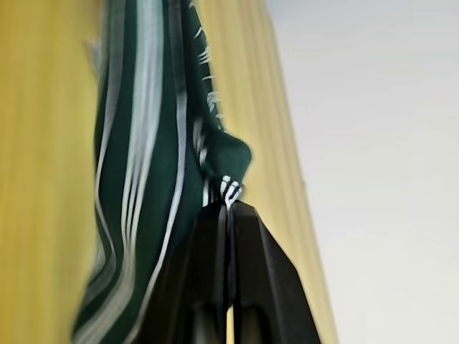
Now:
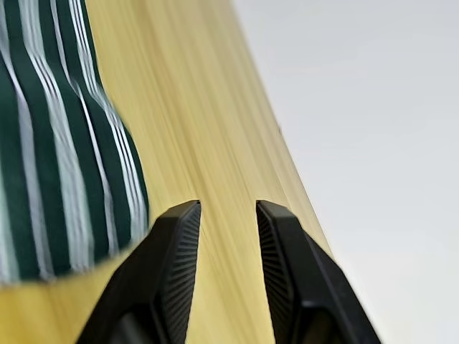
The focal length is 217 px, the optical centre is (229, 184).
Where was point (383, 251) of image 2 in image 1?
out of view
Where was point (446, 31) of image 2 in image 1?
out of view
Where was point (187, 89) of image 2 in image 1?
hidden
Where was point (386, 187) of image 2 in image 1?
[386, 283]
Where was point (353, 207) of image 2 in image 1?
[349, 294]
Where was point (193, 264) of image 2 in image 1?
on the gripper
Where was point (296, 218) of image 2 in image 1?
on the gripper
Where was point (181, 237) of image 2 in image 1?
on the gripper
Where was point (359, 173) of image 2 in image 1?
[361, 260]
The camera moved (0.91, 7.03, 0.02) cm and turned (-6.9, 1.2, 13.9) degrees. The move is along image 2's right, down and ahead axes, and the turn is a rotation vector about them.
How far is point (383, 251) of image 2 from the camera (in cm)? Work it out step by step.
In image 1: out of view, so can't triangulate
Depth by eye ≈ 55.6 cm
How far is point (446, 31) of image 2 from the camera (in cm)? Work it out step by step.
In image 1: out of view, so can't triangulate
Depth by eye ≈ 47.1 cm
